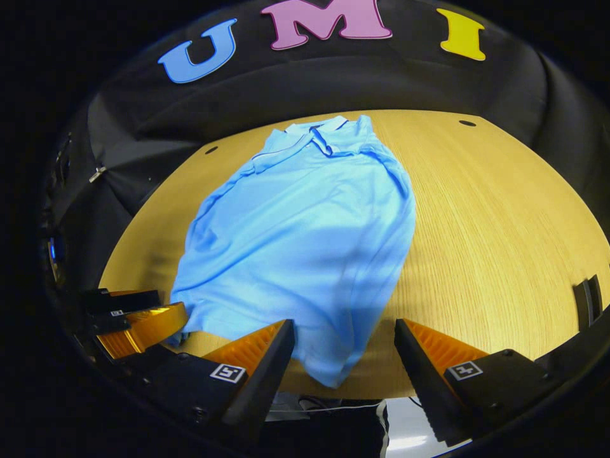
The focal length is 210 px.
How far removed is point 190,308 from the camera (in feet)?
0.631

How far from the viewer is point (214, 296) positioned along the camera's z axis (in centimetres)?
19.5

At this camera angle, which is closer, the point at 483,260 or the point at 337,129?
the point at 483,260

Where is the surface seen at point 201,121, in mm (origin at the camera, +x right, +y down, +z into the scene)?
(-444, -483, 636)

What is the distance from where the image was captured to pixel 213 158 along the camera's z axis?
0.570 metres

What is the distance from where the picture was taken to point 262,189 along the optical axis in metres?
0.323

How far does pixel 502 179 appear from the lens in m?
0.198

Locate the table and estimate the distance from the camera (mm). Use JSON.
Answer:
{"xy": [506, 242], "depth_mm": 137}

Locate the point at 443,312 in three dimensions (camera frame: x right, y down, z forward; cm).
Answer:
(10.9, 7.7, 12.4)

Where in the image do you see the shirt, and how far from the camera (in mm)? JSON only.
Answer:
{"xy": [309, 235], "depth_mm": 215}

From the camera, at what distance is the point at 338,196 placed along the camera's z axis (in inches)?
9.76

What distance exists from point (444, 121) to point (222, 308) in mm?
690

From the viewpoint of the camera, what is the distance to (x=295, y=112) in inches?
24.44

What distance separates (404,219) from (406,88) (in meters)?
0.594

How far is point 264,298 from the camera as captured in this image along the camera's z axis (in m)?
0.182

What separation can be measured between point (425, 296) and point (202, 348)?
0.745 ft

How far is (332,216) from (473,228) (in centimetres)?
16.2

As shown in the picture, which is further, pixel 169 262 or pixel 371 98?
pixel 371 98

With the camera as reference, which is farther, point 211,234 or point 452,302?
point 211,234
